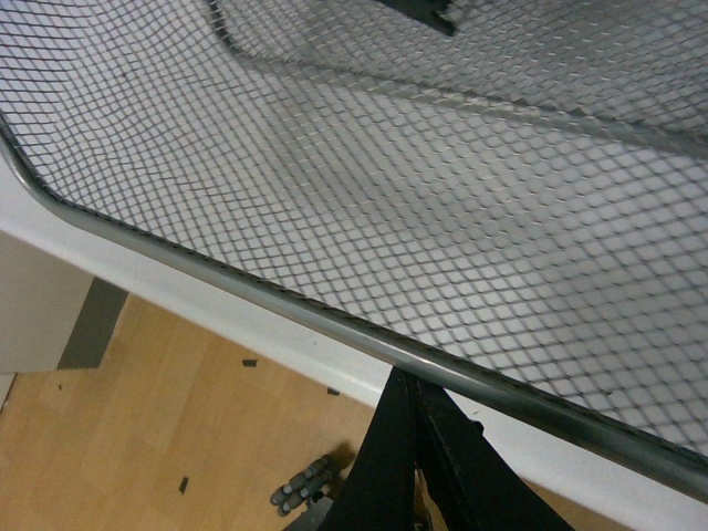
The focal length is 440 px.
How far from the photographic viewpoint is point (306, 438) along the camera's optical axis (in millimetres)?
948

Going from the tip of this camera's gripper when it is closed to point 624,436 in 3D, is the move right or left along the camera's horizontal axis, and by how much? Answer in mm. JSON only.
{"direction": "right", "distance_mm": 38}

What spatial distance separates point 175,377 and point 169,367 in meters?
0.03

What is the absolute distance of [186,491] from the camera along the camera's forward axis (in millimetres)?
1036

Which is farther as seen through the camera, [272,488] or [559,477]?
[272,488]

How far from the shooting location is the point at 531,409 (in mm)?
81

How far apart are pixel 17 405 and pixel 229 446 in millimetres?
738

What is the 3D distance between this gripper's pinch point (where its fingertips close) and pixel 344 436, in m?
0.88

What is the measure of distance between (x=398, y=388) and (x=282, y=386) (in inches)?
37.15

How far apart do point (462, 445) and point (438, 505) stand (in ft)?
0.04

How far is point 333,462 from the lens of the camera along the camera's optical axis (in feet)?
2.93

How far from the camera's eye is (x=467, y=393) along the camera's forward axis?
0.09 meters

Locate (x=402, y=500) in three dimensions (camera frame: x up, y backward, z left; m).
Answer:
(-0.032, -0.062, -0.007)

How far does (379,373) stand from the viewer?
0.620ft

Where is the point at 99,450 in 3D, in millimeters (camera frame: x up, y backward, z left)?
(-472, -1143, 670)

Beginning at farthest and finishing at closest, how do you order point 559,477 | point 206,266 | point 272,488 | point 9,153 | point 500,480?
point 272,488 > point 559,477 > point 9,153 > point 206,266 > point 500,480

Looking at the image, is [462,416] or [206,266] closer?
[462,416]

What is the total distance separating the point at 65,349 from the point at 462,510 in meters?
1.25

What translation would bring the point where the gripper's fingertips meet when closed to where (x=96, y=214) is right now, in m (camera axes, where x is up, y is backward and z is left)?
(0.038, -0.019, 0.078)

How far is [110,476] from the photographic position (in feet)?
3.68

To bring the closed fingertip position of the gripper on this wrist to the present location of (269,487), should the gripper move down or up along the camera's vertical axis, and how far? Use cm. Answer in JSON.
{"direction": "down", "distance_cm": 45.5}

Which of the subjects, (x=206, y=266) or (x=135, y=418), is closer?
(x=206, y=266)

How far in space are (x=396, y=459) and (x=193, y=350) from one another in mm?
1095

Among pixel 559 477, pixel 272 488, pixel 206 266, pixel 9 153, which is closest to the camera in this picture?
pixel 206 266

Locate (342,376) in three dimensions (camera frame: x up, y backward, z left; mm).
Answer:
(-48, -198, 5)

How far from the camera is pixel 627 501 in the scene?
152mm

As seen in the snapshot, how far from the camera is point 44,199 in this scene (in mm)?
121
